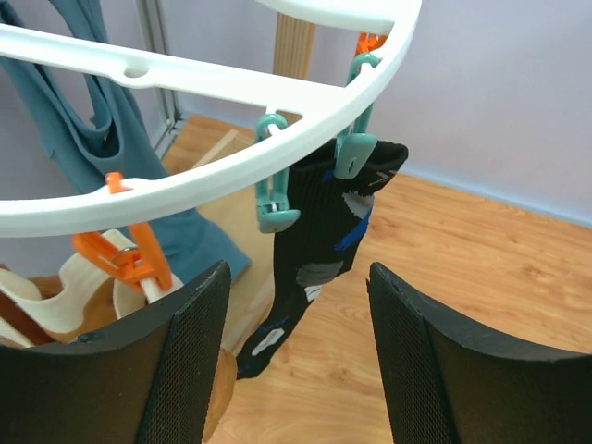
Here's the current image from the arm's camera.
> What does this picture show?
A white plastic hanging rack with green and orange clips holds fabric items above a wooden floor, with two black gripper fingers in the foreground.
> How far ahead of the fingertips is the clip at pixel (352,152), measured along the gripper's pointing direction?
Looks like 66mm.
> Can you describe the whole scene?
A curved white rack with green and orange clips fills the upper left, with a dark patterned item, blue-grey fabric and cream fabric hanging around it. Two black gripper fingers reach in from the bottom edge. Behind them are a light wooden floor and a pale wall.
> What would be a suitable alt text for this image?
Black gripper fingers near a white clip hanger with laundry above a wooden floor.
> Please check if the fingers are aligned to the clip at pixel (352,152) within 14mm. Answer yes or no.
No
